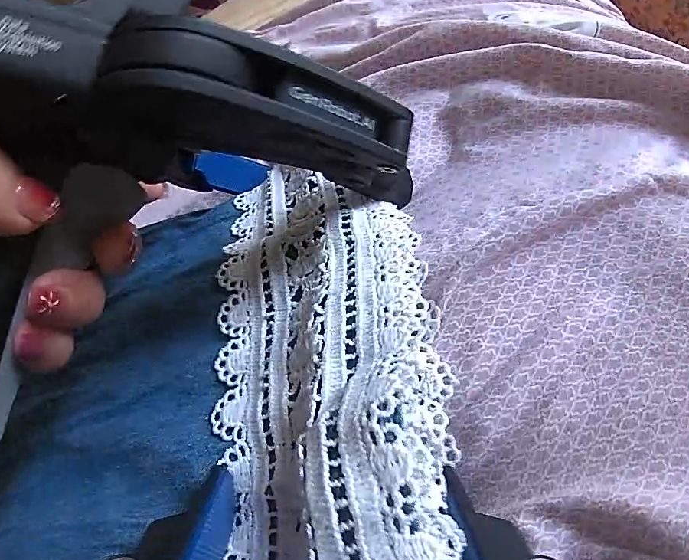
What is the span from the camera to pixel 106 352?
17.6 centimetres

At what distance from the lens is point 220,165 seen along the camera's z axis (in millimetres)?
205

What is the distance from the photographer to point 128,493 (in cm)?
13.2

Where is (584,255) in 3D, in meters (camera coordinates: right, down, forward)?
(0.075, -0.010, 0.134)

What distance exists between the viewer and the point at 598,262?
13.0 cm

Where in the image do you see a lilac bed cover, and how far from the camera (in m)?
(642, 317), 0.113 m

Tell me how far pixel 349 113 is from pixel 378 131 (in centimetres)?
1.2

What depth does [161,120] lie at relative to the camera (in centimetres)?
9.9

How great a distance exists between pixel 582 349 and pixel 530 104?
0.128 metres

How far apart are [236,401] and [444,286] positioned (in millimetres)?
73

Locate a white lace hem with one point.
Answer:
(336, 394)

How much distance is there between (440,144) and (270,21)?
457 millimetres

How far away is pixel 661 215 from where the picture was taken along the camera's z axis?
0.131m

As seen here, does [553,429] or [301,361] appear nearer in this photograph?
[553,429]

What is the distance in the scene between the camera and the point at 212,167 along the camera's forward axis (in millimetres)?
203

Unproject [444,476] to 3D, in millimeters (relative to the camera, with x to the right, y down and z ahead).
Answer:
(22, 41, 92)

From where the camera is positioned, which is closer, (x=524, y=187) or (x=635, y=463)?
(x=635, y=463)

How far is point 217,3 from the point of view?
55.80 inches

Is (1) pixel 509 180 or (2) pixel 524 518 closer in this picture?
(2) pixel 524 518
